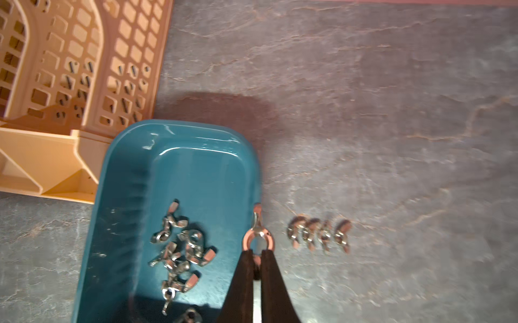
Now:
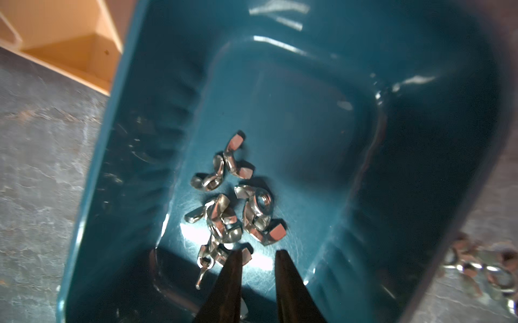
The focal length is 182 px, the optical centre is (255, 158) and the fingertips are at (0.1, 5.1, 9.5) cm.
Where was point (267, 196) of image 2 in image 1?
[198, 233]
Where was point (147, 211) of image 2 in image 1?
[123, 268]
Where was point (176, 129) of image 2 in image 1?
[136, 209]
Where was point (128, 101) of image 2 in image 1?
[104, 204]
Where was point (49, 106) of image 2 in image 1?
[51, 220]
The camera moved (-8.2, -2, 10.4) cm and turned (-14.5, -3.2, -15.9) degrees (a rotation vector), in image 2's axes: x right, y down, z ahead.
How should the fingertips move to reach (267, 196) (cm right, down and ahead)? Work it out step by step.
Same point in image 1: (198, 233)
Lens distortion: small
Corrected for the turn = (198, 233) rotated by (14.5, 3.2, 15.9) degrees = (201, 168)
Disparity in x = 201 - 267 = -66 px
Pixels from centre = 201 - 255 = -54 px
Depth = (focal length · move right - pixels from centre · move ahead) / disparity = (182 · (-8.2) - (-54) · 10.4) / (-66) = (-1492.4 - (-561.6)) / (-66) = -930.8 / (-66) = 14.1 cm
Right of the camera ≈ 0.9 cm
Down from the camera ≈ 2.7 cm
From the fingertips = (right, down, depth) - fingertips = (0.9, 2.7, 14.1) - (0.1, 5.1, 9.5) = (0.8, -2.4, 4.6) cm
Would the fingertips close on that exact spot? no
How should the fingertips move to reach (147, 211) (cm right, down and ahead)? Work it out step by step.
Same point in image 1: (123, 268)
Lens distortion: small, but non-square pixels can throw off triangulation
Depth ≈ 13.9 cm
Right of the camera ≈ -8.3 cm
Down from the camera ≈ 3.7 cm
From the fingertips = (right, down, depth) - fingertips = (-8.3, 3.7, 13.9) - (0.1, 5.1, 9.5) = (-8.4, -1.4, 4.4) cm
Would the fingertips close on that exact spot? no
